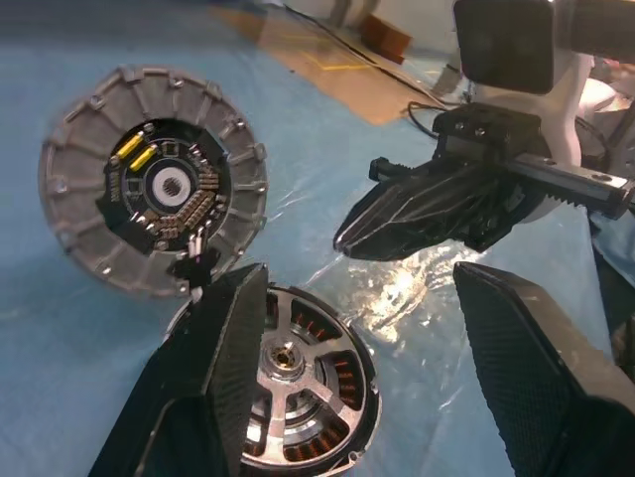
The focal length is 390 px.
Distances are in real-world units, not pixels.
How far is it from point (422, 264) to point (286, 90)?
0.320m

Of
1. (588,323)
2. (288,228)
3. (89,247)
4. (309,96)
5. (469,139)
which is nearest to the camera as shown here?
(89,247)

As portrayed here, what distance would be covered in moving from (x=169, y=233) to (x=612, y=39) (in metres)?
0.180

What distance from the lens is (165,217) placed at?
0.496ft

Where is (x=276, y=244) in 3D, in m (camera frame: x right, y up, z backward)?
(-0.031, -0.002, -0.275)

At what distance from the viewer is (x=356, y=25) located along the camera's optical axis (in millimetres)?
992

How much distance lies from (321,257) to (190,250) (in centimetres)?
14.1

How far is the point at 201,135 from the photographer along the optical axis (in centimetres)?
15.0

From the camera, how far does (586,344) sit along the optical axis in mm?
66

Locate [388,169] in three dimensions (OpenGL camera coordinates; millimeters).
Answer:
(34, 36, -196)

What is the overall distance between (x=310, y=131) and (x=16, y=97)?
271 mm

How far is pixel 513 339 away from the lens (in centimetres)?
7.5

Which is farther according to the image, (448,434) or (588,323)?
(588,323)

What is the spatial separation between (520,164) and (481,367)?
0.101 meters

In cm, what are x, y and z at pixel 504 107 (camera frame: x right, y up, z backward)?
(8.3, 6.1, -17.6)

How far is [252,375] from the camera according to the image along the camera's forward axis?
89 mm

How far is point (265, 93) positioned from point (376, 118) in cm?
18.6

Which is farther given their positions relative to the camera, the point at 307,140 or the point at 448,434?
the point at 307,140

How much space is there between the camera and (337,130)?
0.487 m

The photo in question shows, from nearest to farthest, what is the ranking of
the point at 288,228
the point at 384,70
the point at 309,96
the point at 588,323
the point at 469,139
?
the point at 469,139 → the point at 288,228 → the point at 588,323 → the point at 309,96 → the point at 384,70

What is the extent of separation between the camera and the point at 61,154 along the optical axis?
0.390 feet

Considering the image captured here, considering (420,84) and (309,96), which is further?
(420,84)

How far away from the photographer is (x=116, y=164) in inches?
5.26
